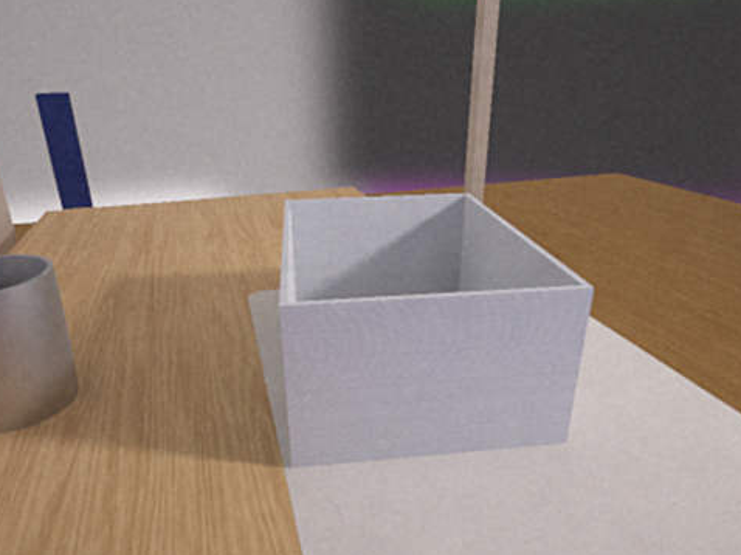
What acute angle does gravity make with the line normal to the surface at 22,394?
About 87°
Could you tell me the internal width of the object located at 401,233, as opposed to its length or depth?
About 0.19m
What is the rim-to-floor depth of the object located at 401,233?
About 0.12m
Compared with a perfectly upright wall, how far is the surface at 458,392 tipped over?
About 0°
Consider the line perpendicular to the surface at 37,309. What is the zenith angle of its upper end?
About 89°
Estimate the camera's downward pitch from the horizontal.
About 22°
